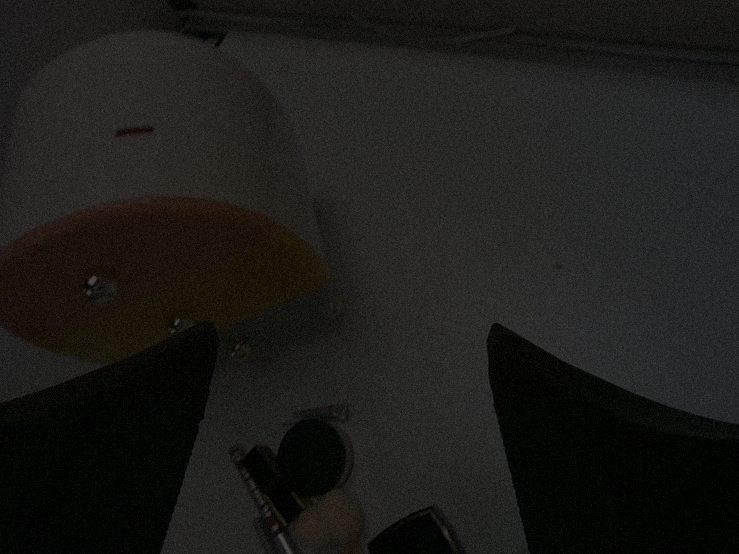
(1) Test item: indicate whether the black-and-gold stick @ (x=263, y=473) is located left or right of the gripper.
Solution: left
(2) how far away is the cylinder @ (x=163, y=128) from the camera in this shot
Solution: 279 millimeters
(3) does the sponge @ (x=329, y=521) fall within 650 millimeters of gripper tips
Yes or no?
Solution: yes
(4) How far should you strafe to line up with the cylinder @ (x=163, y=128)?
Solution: 123 millimeters to the left
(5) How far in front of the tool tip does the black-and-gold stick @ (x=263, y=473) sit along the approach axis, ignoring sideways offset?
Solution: 39 millimeters
